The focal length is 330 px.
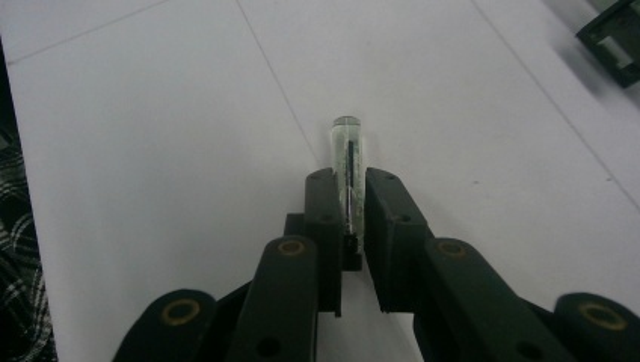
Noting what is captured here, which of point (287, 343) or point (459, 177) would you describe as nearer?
point (287, 343)

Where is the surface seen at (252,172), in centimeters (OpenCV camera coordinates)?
(-2.5, -0.3, 12.5)

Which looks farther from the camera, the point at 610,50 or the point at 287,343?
the point at 610,50

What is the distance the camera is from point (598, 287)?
10.6 cm

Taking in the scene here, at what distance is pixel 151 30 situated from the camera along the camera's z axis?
0.481ft

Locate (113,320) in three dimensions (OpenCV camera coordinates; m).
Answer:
(-0.071, 0.048, 0.112)

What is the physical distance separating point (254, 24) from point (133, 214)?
94mm

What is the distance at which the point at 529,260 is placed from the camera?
0.361 feet

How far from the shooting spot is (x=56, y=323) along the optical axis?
113mm

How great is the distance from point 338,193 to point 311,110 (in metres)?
0.05

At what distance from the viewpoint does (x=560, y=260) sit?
0.11 m

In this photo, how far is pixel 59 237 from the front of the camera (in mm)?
122

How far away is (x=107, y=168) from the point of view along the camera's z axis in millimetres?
129

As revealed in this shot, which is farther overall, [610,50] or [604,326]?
[610,50]

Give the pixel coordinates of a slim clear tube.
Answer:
(347, 148)

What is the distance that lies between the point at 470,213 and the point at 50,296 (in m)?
0.15

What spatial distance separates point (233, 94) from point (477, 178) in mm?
101

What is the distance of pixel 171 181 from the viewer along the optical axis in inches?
4.94
